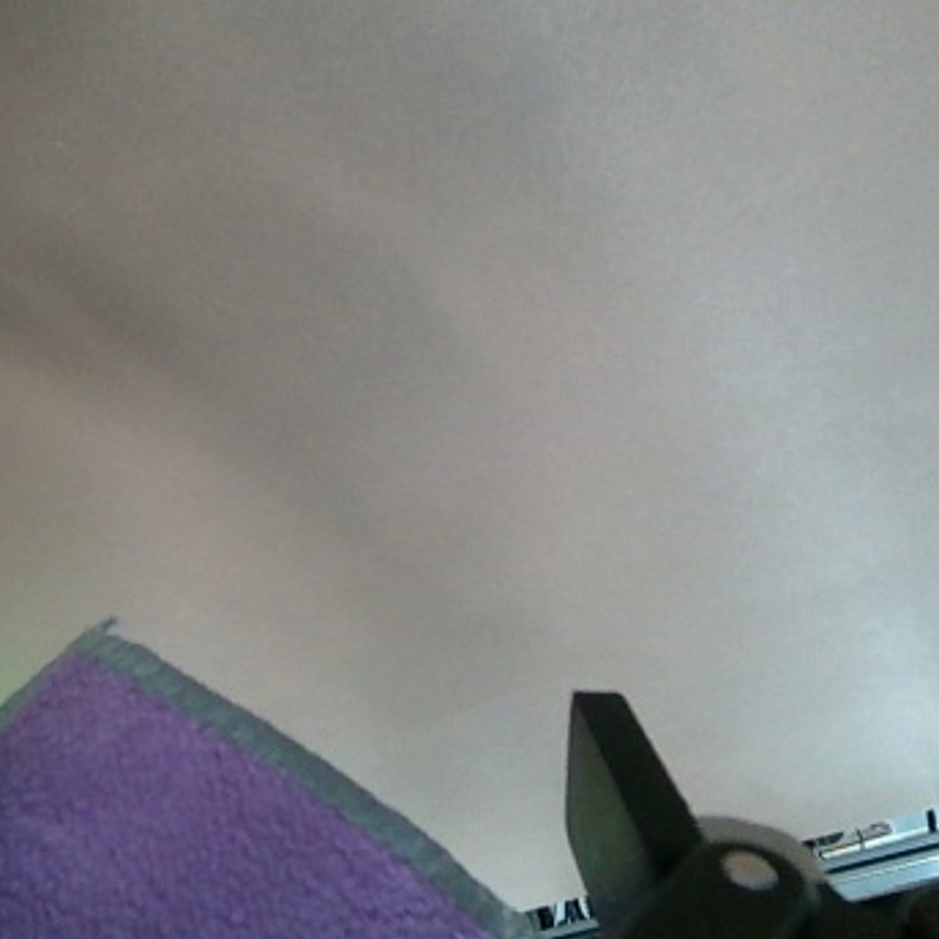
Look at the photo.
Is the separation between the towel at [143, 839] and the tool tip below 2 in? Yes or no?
Yes
